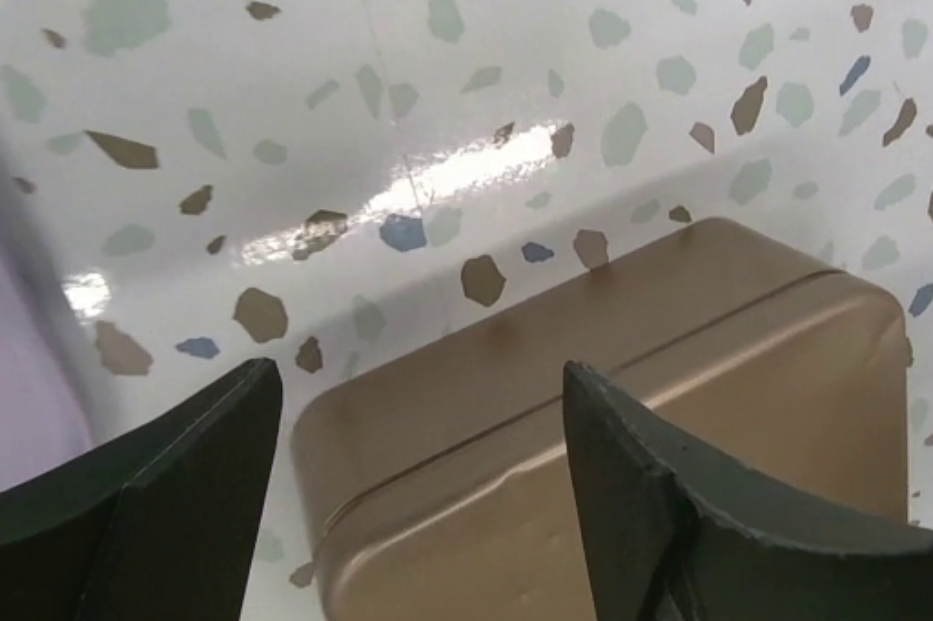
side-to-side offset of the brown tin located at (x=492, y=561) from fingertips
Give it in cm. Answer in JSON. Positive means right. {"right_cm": 1.7}
